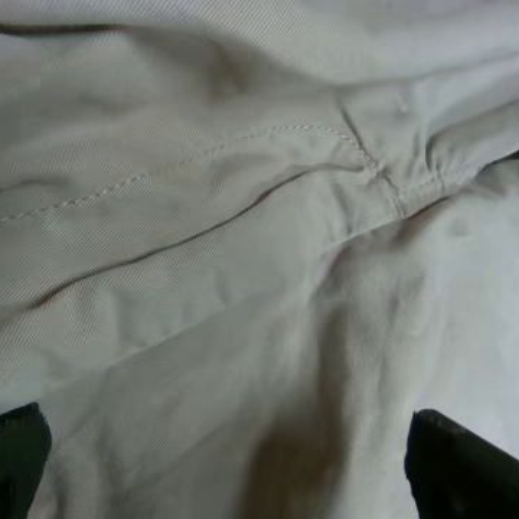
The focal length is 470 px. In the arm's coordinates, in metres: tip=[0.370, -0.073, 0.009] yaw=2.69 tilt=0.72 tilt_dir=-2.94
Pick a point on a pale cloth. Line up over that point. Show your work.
Pale cloth: at (245, 225)
Spot straight below the gripper: (180, 401)
Error right in the image ≈ 0.017 m
Error up in the image ≈ 0.042 m
Image right, in the arm's axes = (cos(yaw), sin(yaw)) = (cos(2.69), sin(2.69)) = (-0.900, 0.436)
Image up, in the arm's axes = (-sin(yaw), cos(yaw)) = (-0.436, -0.900)
Move = error right × image right + error up × image up = 0.017 × (-0.900, 0.436) + 0.042 × (-0.436, -0.900) = (-0.034, -0.030) m
Goal = tip + move = (0.370, -0.073) + (-0.034, -0.030) = (0.336, -0.103) m
Distance to move = √((-0.034)² + (-0.030)²) = 0.045 m
Lined up before moving (within 0.02 m)? 0.045 ≥ 0.02, so no
